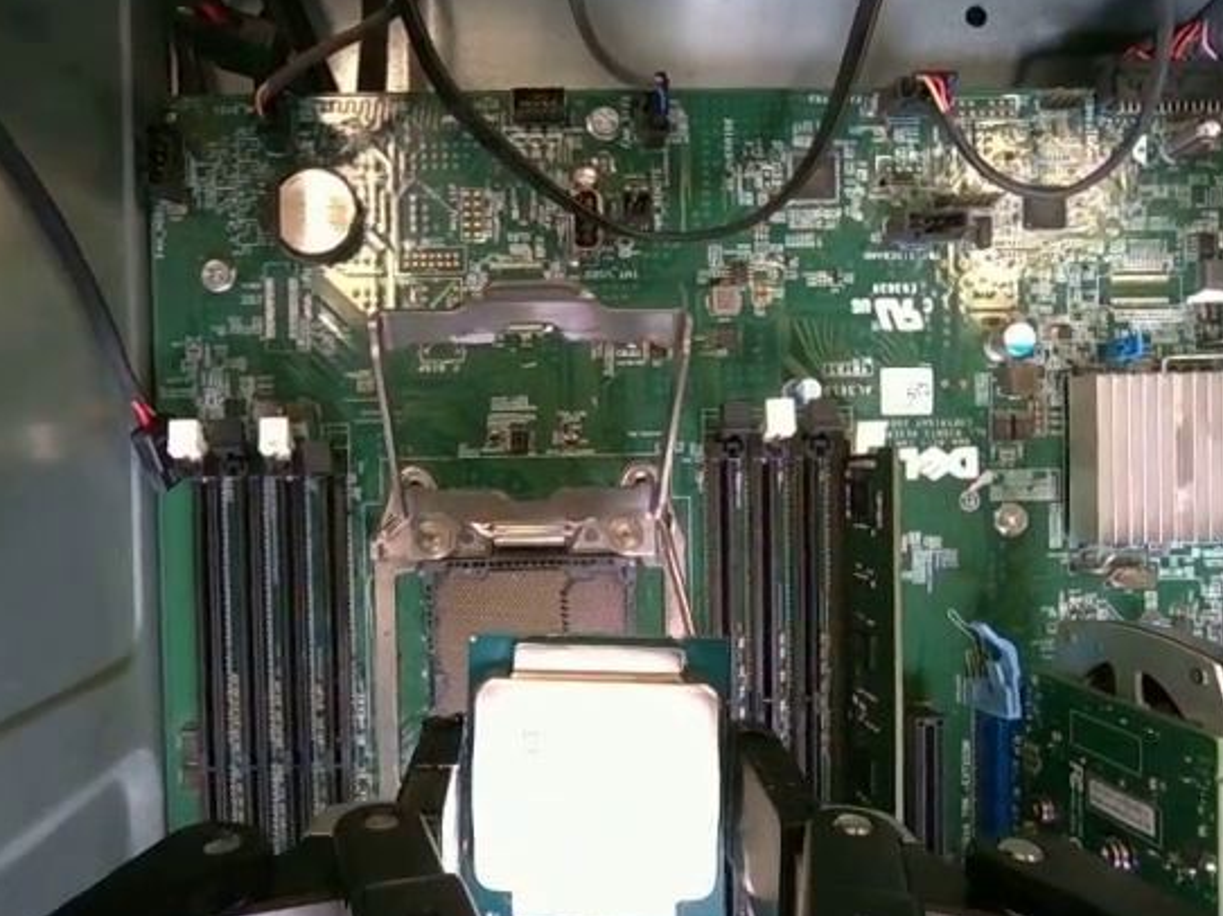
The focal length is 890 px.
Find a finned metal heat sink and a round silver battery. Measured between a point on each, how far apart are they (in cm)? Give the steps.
Finned metal heat sink: at (1158, 452), depth: about 21.0 cm
Round silver battery: at (314, 210), depth: about 21.1 cm
Gap across the image: about 20.9 cm
Depth gap = 21.1 - 21.0 = 0.1 cm
Straight-line distance = sqrt(gap across the image^2 + depth gap^2) = sqrt(20.9^2 + 0.1^2) = 20.9 cm
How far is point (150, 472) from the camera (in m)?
0.21
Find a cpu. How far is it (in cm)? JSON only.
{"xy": [599, 826], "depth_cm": 13.9}
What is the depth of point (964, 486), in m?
0.22
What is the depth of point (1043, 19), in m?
0.23
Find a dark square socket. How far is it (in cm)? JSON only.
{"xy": [522, 608], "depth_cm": 21.5}
